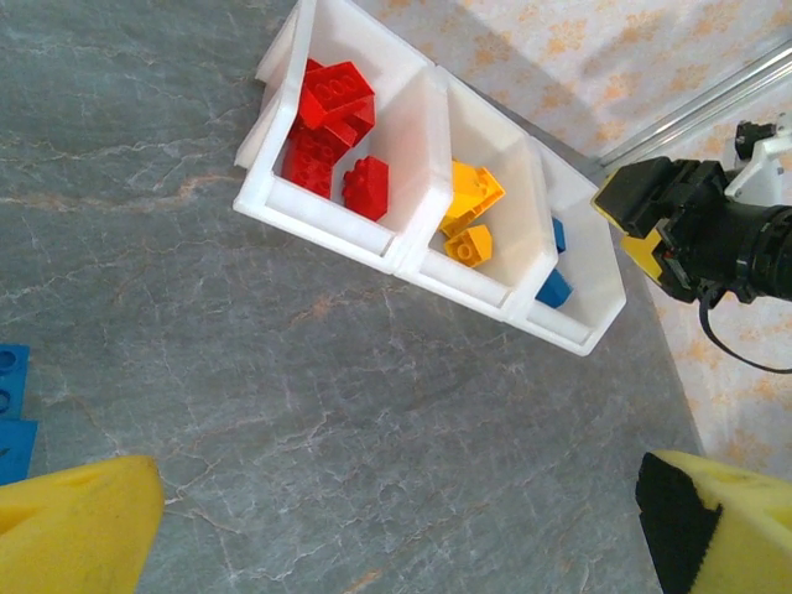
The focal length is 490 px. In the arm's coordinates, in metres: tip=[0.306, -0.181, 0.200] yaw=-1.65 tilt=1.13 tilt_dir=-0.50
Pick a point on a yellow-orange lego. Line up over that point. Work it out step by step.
Yellow-orange lego: pixel (468, 248)
Going straight down, the gripper lands at: (132, 534)
Offset right in the picture ≈ 0.209 m
Offset up in the picture ≈ 0.232 m
Picture right, in the arm's axes = (cos(yaw), sin(yaw)) = (cos(-1.65), sin(-1.65)) = (-0.079, -0.997)
Picture up, in the arm's axes = (-sin(yaw), cos(yaw)) = (0.997, -0.079)
Move = offset right × picture right + offset up × picture up = 0.209 × (-0.079, -0.997) + 0.232 × (0.997, -0.079) = (0.215, -0.227) m
Target = tip + move = (0.306, -0.181) + (0.215, -0.227) = (0.521, -0.408) m
Length of the move = √(0.215² + (-0.227)²) = 0.313 m
Lined up before the move (within 0.02 m)? 0.313 ≥ 0.02, so no
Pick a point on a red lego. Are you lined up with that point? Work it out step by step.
Red lego: pixel (364, 192)
Going straight down, the gripper lands at: (132, 534)
Offset right in the picture ≈ 0.096 m
Offset up in the picture ≈ 0.232 m
Picture right, in the arm's axes = (cos(yaw), sin(yaw)) = (cos(-1.65), sin(-1.65)) = (-0.079, -0.997)
Picture up, in the arm's axes = (-sin(yaw), cos(yaw)) = (0.997, -0.079)
Move = offset right × picture right + offset up × picture up = 0.096 × (-0.079, -0.997) + 0.232 × (0.997, -0.079) = (0.224, -0.114) m
Target = tip + move = (0.306, -0.181) + (0.224, -0.114) = (0.530, -0.295) m
Length of the move = √(0.224² + (-0.114)²) = 0.251 m
Lined up (within 0.02 m)? 0.251 ≥ 0.02, so no
